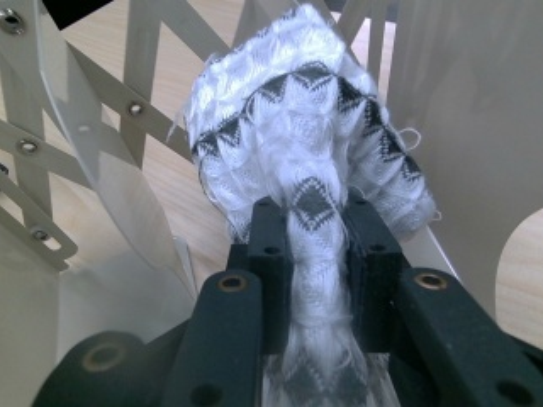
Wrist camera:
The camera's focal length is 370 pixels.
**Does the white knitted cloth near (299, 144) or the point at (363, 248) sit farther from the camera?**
white knitted cloth near (299, 144)

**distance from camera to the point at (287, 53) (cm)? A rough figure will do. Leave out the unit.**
12

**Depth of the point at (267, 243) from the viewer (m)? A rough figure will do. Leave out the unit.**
0.08

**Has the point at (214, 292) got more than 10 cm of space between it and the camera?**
No.

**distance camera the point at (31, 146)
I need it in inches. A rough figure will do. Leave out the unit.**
7

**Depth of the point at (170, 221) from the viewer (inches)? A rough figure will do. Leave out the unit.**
10

